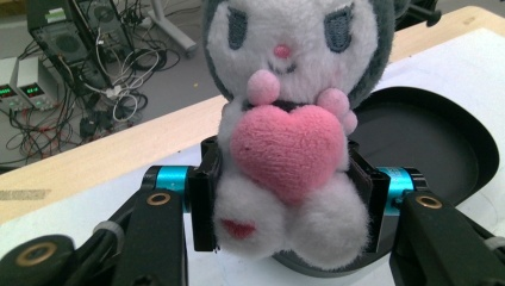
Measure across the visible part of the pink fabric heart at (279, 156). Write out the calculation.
Real size ≈ 2.2 cm
Endpoints: (259, 184), (316, 106)
Size in pixels = sqrt((316 - 259)^2 + (184 - 106)^2) = 97 px
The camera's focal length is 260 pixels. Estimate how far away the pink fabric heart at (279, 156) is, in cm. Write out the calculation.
Depth = focal length * real size / size in pixels = 260 * 2.2 / 97 = 5.9 cm
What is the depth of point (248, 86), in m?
0.063
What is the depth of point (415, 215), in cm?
6.4
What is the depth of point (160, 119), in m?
0.369
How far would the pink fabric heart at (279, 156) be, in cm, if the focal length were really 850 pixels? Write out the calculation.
Depth = focal length * real size / size in pixels = 850 * 2.2 / 97 = 19.3 cm
